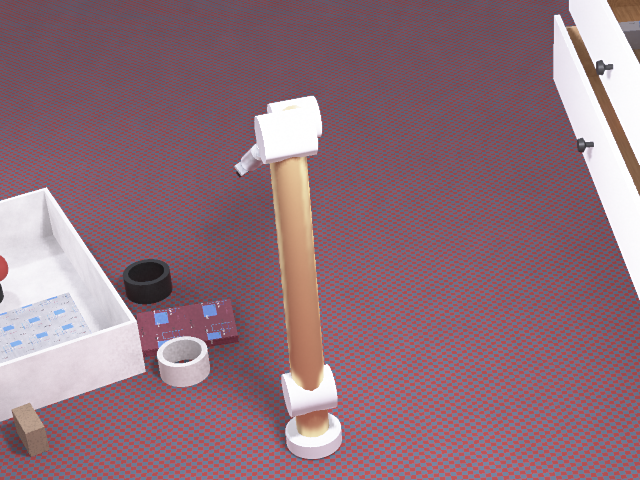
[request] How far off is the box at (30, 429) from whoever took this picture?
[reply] approx. 2.52 meters
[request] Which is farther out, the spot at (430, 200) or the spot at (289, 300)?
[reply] the spot at (430, 200)
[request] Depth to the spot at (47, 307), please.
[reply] approx. 2.81 meters
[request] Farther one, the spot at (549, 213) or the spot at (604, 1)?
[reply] the spot at (549, 213)
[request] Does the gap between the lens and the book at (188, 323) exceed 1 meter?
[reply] yes
